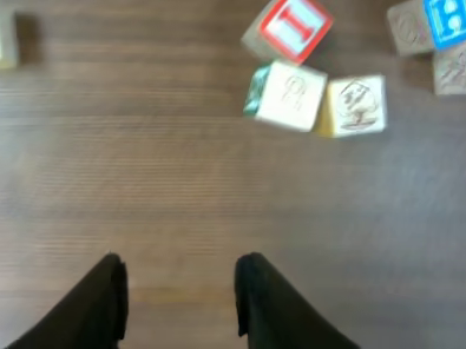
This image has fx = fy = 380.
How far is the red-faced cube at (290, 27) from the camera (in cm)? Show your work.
Physical size ~ 3.8 cm
Endpoints: (264, 58), (314, 0)
Apparent size = sqrt((314 - 264)**2 + (58 - 0)**2) = 77 px
Distance = focal length * physical size / apparent size = 380 * 3.8 / 77 = 18.8 cm
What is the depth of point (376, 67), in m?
0.231
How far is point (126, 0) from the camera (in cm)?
21.3
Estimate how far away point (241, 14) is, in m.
0.220
